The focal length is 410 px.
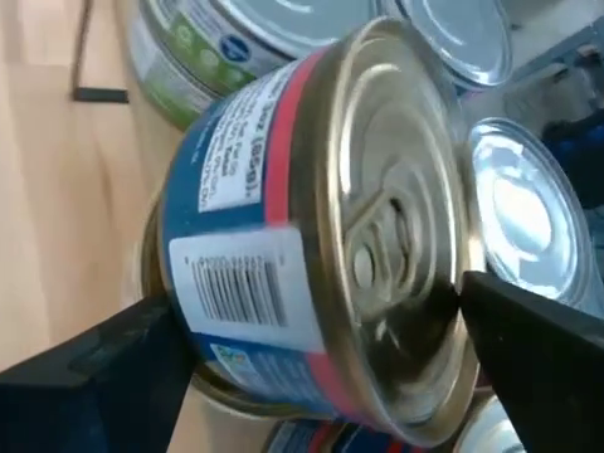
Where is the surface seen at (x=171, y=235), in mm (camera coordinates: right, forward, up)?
(-27, 85, -2)

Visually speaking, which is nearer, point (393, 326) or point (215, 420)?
point (393, 326)

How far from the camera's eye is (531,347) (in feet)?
0.261

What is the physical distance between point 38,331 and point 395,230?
24.3 centimetres

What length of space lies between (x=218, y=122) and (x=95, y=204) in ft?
0.755

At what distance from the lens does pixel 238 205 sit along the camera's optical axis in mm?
75

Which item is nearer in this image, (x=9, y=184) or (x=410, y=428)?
(x=410, y=428)

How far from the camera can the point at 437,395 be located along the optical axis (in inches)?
3.80

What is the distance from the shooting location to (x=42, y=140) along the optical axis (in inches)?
10.80

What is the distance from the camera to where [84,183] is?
0.282 m

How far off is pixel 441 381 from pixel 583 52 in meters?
3.001

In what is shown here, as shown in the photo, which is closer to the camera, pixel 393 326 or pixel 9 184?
pixel 393 326

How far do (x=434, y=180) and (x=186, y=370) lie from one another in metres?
0.075

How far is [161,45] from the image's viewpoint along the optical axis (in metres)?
0.147

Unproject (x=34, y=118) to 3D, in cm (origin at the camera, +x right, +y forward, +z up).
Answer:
(-18.3, 27.5, 7.4)

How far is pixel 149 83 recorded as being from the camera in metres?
0.164

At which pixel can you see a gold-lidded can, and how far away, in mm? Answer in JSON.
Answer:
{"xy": [315, 238], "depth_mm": 66}

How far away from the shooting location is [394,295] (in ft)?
0.291
